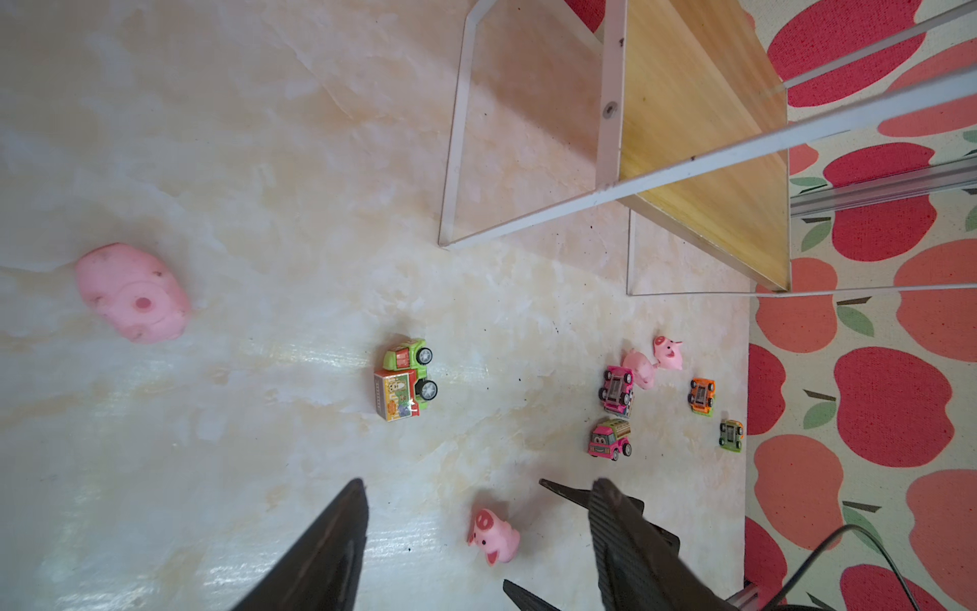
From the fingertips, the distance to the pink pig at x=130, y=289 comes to one hundred eighty-three millimetres.
